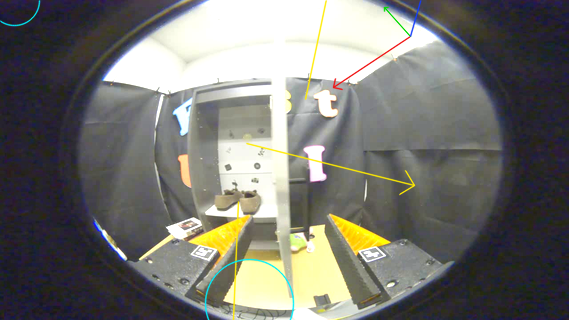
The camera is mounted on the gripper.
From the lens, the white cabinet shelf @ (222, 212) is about 56 cm away.
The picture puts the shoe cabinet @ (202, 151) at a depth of 61 cm.
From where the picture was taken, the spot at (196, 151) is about 56 cm away.
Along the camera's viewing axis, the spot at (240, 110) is 78 cm out.
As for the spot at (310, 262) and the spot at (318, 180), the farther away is the spot at (318, 180).
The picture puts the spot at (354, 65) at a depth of 102 cm.
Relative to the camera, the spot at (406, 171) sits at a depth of 66 cm.
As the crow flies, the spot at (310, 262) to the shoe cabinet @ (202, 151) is 86 cm.
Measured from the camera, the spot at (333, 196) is 110 cm away.
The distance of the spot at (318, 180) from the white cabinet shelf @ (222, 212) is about 74 cm.
